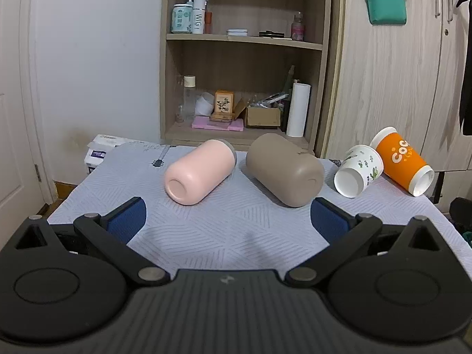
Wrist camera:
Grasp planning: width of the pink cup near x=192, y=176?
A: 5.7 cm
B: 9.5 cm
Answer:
A
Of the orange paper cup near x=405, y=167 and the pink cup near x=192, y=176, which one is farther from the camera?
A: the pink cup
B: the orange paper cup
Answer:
B
